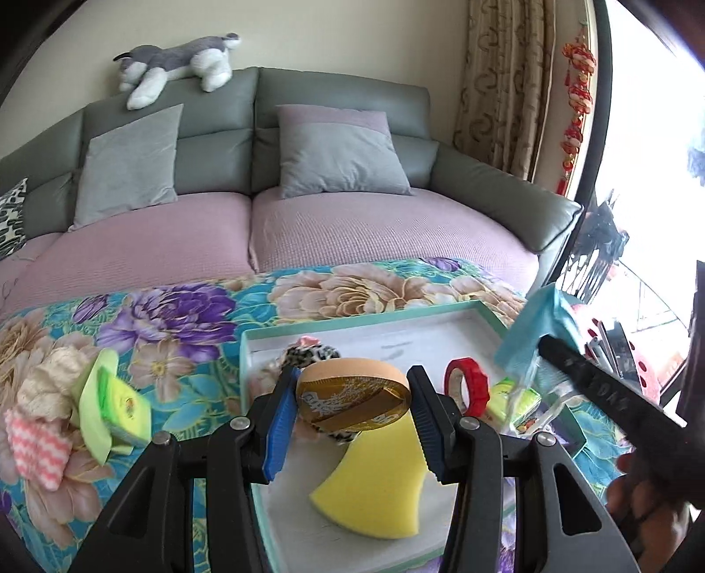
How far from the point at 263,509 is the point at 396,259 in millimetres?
432

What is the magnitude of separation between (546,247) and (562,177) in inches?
19.77

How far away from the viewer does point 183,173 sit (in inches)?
26.60

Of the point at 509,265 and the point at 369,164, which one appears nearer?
the point at 509,265

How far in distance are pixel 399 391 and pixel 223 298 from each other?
293 millimetres

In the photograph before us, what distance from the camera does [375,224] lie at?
1.860 ft

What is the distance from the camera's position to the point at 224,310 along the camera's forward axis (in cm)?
30.8

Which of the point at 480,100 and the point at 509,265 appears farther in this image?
the point at 480,100

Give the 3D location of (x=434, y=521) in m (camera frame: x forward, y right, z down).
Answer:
(0.149, 0.063, 0.165)

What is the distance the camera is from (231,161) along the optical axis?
756 mm

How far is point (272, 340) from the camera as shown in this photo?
260 millimetres

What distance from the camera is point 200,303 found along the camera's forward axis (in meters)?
0.313

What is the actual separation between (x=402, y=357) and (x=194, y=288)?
293 millimetres

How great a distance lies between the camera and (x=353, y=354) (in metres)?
0.275

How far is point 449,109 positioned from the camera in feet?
3.993

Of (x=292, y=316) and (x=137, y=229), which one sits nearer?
(x=292, y=316)

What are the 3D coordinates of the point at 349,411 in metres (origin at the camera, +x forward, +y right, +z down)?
(0.108, -0.001, 0.045)
